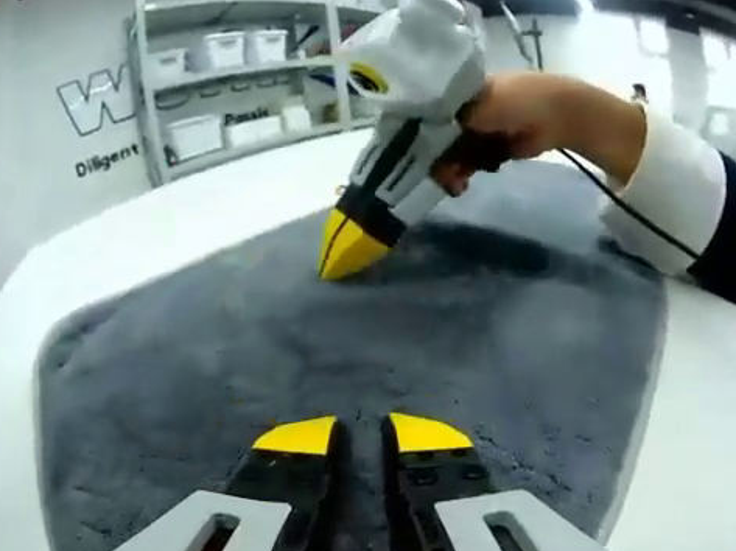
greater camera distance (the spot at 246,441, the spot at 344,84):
the spot at 344,84
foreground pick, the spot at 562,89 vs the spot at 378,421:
the spot at 378,421
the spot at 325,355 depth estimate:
6.3in
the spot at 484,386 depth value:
5.2in
